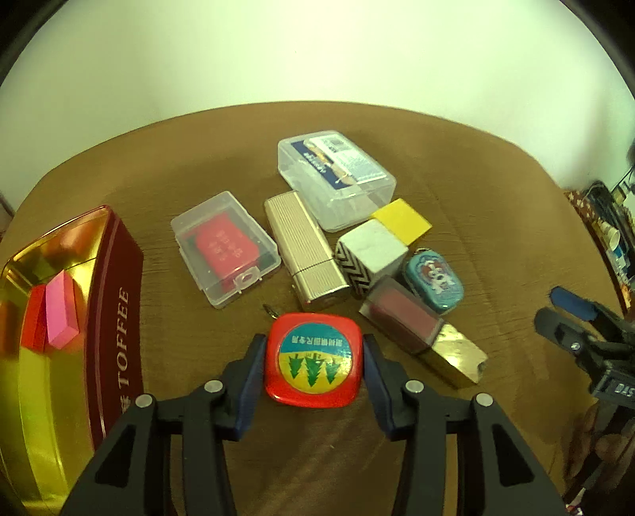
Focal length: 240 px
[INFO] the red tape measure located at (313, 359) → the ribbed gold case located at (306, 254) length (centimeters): 6.7
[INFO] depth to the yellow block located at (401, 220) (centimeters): 15.3
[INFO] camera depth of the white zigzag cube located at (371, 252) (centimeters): 13.9
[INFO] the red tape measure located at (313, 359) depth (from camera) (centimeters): 10.1
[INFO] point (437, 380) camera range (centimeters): 12.7
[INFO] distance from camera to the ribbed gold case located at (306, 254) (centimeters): 14.7
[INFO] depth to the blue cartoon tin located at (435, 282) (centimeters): 13.7
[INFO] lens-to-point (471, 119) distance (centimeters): 30.0
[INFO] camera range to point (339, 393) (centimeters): 9.8
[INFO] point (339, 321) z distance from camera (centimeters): 11.1
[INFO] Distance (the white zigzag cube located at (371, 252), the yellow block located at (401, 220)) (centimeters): 3.7
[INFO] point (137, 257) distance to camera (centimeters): 14.7
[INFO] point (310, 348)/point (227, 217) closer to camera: point (310, 348)
